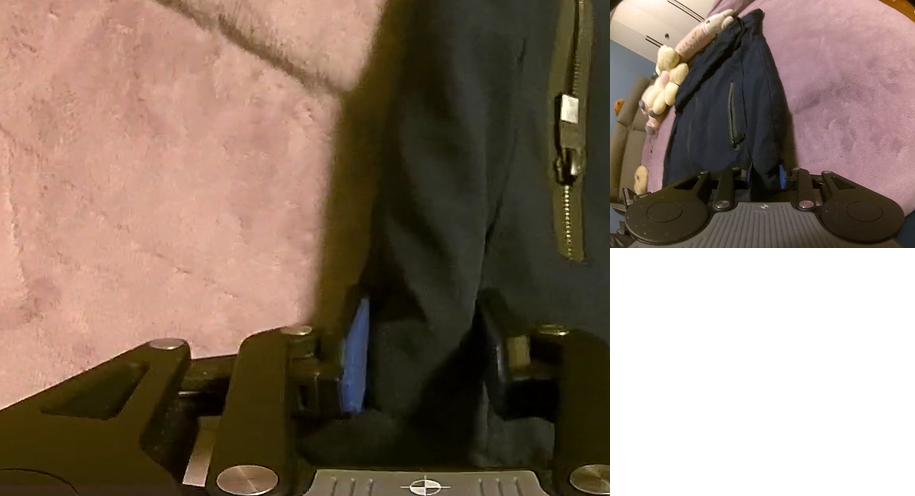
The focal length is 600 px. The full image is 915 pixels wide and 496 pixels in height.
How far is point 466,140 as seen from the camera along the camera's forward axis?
15.5cm

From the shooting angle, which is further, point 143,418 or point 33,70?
point 33,70

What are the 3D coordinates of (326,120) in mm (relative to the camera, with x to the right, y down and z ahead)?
(6, -38, 178)

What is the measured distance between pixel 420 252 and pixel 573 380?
64mm

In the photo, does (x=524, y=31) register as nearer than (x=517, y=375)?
No

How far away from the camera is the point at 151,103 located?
0.158 m

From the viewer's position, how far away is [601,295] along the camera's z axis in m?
0.173

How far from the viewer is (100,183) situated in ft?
0.491

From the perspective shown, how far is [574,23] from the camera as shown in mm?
193

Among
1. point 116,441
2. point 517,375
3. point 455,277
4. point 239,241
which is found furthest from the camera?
point 239,241

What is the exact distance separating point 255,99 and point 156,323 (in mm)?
69

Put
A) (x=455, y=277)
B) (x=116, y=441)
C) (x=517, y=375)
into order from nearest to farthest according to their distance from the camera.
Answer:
1. (x=116, y=441)
2. (x=517, y=375)
3. (x=455, y=277)

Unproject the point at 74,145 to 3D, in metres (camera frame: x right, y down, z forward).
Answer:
(-0.061, -0.025, 0.148)

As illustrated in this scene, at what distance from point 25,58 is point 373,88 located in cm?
10.7

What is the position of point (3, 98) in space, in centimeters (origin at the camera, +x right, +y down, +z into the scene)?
(-8.2, -3.5, 14.1)

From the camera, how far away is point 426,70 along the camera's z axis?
0.539 feet

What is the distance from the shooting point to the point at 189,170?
0.160 m

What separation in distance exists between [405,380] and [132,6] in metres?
0.125

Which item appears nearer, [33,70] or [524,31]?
[33,70]

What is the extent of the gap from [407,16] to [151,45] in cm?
8.9

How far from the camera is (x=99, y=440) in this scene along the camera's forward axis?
73mm

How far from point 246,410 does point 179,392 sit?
1.4 centimetres

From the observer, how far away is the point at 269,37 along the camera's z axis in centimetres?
17.2
